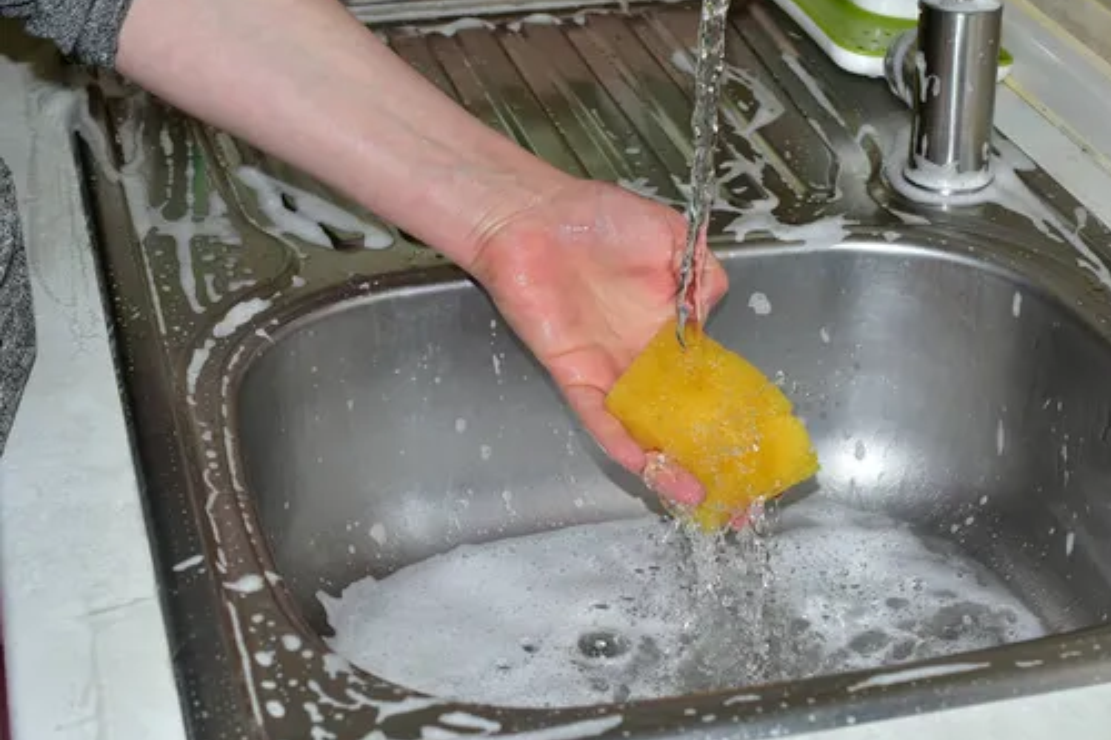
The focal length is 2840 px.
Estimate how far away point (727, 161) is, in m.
1.263
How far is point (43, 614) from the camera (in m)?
0.937
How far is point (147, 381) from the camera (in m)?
1.069
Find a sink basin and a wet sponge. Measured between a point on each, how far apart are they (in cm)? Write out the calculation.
Sink basin: at (869, 398), depth ~ 122.3 cm
Wet sponge: at (714, 423), depth ~ 106.6 cm
Difference across the image ~ 7.0 cm
Depth difference = 122.3 - 106.6 = 15.7 cm
Straight-line distance = sqrt(difference across the image**2 + depth difference**2) = sqrt(7.0**2 + 15.7**2) = 17.2 cm
